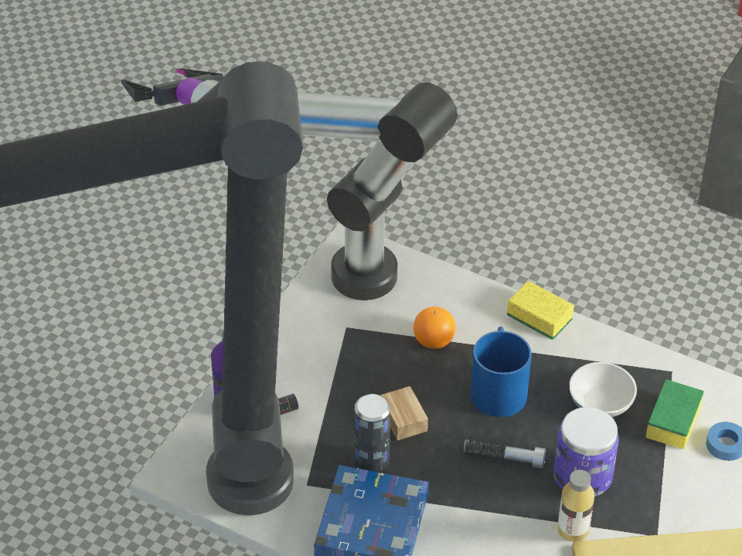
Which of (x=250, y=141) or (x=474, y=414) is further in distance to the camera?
(x=474, y=414)

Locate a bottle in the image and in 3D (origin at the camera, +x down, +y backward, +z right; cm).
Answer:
(576, 507), at (33.2, -274.3, 29.6)

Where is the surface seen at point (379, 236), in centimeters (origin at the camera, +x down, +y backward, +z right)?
(-6.7, -307.2, 1.4)

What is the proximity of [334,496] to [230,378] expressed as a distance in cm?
27.9

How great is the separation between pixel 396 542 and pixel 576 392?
41.6 centimetres

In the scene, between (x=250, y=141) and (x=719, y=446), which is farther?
(x=719, y=446)

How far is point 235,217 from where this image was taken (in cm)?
243.5

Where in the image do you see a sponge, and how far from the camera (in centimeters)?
(675, 414), 292.2 centimeters

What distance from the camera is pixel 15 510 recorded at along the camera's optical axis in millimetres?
3619

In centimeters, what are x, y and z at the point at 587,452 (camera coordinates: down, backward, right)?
(25.5, -277.9, 31.6)

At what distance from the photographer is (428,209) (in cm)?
419.0

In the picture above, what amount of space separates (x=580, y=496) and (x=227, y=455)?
1.674ft

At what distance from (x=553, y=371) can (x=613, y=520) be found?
30.0cm

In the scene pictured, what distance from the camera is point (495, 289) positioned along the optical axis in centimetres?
315.4

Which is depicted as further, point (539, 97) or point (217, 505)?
point (539, 97)

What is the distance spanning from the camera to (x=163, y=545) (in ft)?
11.697

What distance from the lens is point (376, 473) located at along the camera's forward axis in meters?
2.847

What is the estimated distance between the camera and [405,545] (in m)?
2.757

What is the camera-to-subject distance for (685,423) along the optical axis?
2910mm
